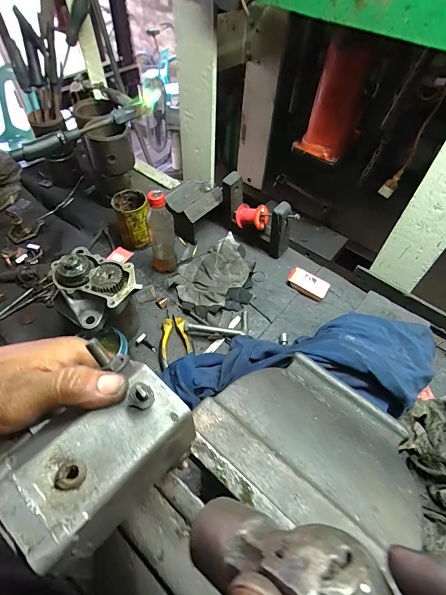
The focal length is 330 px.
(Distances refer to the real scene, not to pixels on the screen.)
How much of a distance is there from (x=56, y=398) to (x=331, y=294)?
0.63 meters

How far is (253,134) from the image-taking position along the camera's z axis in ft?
3.95

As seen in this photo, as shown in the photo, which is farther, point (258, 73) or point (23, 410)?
point (258, 73)

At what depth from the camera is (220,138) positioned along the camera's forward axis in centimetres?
221.3

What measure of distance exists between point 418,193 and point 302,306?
31.5cm

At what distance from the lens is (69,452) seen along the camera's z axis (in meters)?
0.18

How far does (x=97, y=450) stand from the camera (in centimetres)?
18.7

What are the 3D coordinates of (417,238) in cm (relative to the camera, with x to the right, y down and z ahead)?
(41.7, -12.5, 69.7)

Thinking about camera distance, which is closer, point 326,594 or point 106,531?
point 326,594

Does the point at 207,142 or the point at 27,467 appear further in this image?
the point at 207,142

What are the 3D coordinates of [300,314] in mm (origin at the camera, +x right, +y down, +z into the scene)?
(163, 35, 687)

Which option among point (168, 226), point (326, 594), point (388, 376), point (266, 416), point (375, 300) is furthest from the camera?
point (168, 226)

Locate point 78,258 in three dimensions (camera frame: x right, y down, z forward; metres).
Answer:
(-0.224, -0.060, 0.505)

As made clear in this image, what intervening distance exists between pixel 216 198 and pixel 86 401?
645 mm

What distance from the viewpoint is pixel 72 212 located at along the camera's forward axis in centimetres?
87.8

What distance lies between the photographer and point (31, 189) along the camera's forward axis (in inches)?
36.26

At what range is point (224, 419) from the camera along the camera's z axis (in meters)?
0.28

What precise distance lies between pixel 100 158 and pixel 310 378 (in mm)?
580

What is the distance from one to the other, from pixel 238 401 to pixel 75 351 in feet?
0.48

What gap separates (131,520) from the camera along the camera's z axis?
0.763ft

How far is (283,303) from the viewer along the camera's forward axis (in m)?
0.70

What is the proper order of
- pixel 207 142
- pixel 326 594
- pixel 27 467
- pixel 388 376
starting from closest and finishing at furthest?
1. pixel 326 594
2. pixel 27 467
3. pixel 388 376
4. pixel 207 142

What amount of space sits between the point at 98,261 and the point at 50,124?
50.2 centimetres
